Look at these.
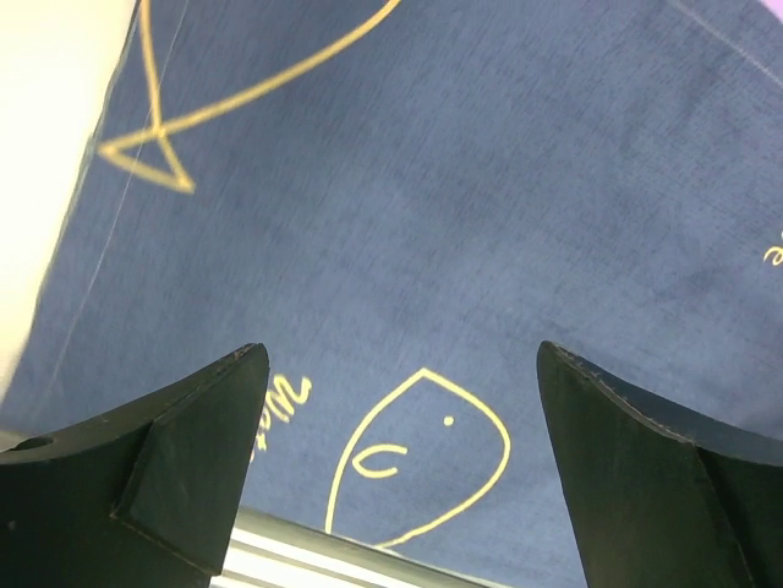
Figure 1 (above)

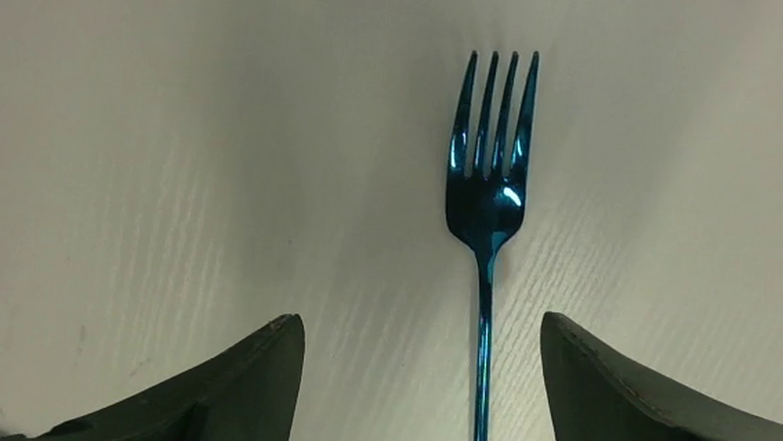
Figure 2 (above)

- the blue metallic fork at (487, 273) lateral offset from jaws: 0.8 in right
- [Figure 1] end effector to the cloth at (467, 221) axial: 5.2 in
